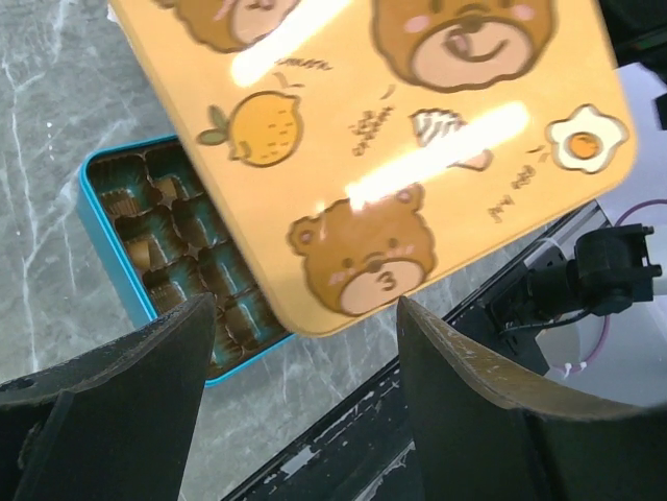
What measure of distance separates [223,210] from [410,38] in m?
0.104

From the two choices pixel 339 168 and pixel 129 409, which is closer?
pixel 129 409

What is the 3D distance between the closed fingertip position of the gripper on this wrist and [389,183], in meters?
0.071

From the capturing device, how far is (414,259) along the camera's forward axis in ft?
0.648

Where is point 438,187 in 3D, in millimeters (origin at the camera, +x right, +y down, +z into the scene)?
(45, -27, 194)

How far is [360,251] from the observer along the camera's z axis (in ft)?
0.636

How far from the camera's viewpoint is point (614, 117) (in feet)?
0.651

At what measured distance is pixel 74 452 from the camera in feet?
0.215

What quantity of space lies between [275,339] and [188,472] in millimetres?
115

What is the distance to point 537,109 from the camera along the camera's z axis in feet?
0.636

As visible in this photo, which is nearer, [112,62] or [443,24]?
[443,24]

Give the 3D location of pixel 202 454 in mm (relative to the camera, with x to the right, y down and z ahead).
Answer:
(-99, 154, 334)

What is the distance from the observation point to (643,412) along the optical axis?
40 mm

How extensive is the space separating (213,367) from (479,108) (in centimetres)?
24.7

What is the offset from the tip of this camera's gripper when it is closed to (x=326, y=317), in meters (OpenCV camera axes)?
(0.007, 0.011, 0.047)

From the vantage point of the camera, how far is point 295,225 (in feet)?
0.620

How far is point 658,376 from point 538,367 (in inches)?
11.56

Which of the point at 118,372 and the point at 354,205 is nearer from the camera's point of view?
the point at 118,372

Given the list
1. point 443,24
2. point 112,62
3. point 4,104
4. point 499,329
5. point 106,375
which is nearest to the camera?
point 106,375

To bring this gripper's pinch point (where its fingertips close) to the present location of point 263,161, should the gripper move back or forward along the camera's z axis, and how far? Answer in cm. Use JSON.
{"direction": "forward", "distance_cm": 3.5}

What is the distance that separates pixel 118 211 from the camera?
338mm

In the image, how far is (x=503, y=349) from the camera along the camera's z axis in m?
0.535

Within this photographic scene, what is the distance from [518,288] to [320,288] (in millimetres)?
449

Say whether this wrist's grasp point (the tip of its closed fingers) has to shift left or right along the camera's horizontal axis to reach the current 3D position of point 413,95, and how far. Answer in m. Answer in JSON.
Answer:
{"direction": "right", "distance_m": 0.043}

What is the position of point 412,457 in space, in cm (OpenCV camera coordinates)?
(7.3, 19.4, 42.0)

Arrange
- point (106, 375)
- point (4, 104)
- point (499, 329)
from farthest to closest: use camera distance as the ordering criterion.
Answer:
point (499, 329) → point (4, 104) → point (106, 375)

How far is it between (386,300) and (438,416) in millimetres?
102
